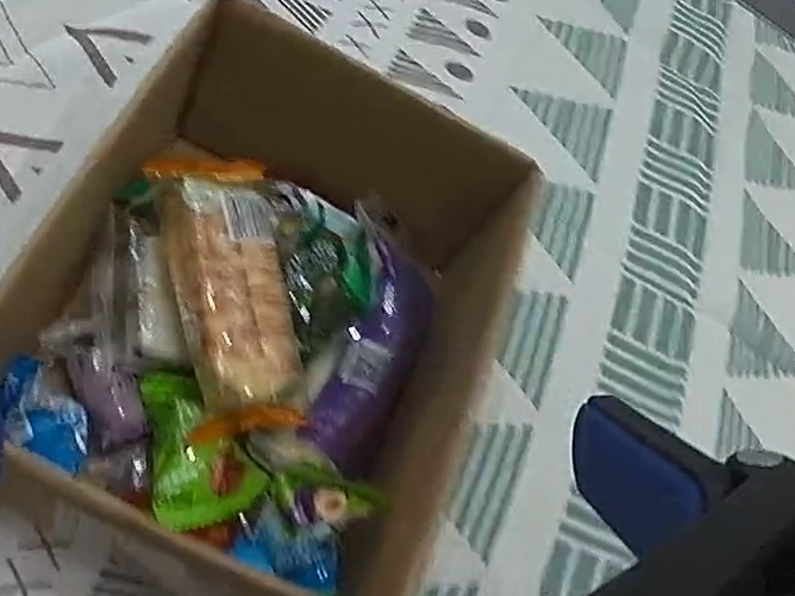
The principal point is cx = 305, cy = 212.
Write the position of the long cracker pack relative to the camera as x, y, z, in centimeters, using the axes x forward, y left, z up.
(29.7, 1.9, -3.2)
